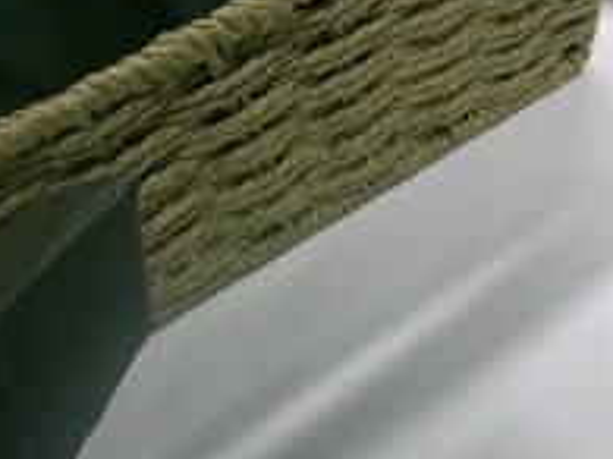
Please give distance of pixel column 570, row 102 from pixel column 86, row 284. Answer in inches.
=> Around 6.2 inches.
Camera-to-pixel column 570, row 102 range? Answer in inches.
=> Around 7.7 inches.
Distance of pixel column 529, row 256 relative to pixel column 284, row 363? Answer in inches.
=> Around 2.6 inches.
How far away does pixel column 86, row 284 sit from the point where this was shot? Answer in inches.
=> Around 3.4 inches.
Is pixel column 29, row 425 nearer to the camera than pixel column 284, row 363, or the other way round?
=> Pixel column 29, row 425.
Distance, pixel column 281, row 7 to pixel column 193, row 127? Answer in inches.
=> Around 1.2 inches.
What's the distance to pixel column 529, row 256 from the camera position? Answer in inches.
=> Around 6.4 inches.
Along the viewing direction, how far away is pixel column 193, row 127? Answer in inches.
=> Around 5.5 inches.
